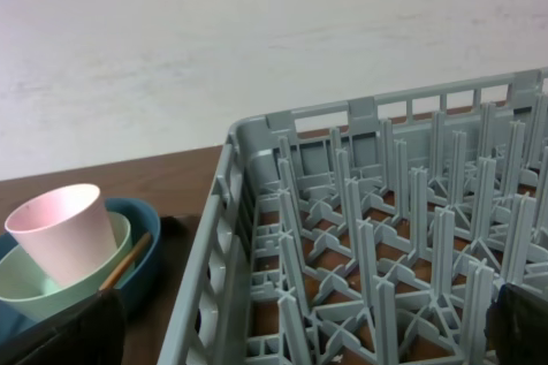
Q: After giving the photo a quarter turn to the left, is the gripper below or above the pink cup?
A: above
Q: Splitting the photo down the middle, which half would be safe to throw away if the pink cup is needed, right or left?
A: right
